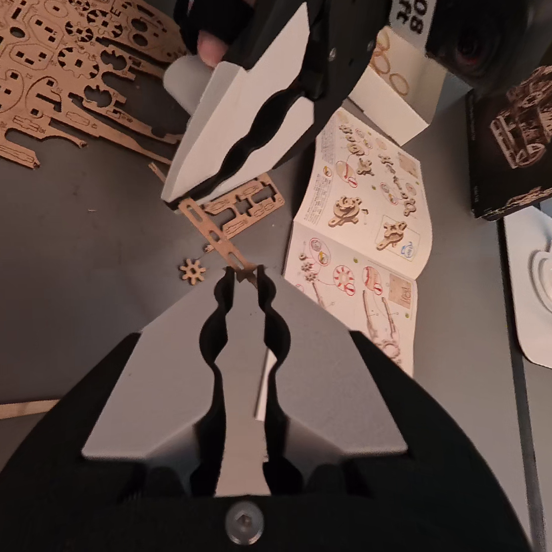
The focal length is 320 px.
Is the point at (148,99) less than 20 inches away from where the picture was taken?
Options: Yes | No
Yes
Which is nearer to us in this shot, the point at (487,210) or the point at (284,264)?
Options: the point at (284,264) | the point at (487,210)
the point at (284,264)
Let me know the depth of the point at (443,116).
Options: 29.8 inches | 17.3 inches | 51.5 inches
17.3 inches
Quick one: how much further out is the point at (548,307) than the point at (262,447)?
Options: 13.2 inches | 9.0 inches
9.0 inches
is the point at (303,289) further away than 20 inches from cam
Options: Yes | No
No
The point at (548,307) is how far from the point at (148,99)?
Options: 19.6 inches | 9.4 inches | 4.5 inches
19.6 inches
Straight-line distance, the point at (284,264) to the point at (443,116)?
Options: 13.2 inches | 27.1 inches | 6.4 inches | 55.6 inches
13.2 inches
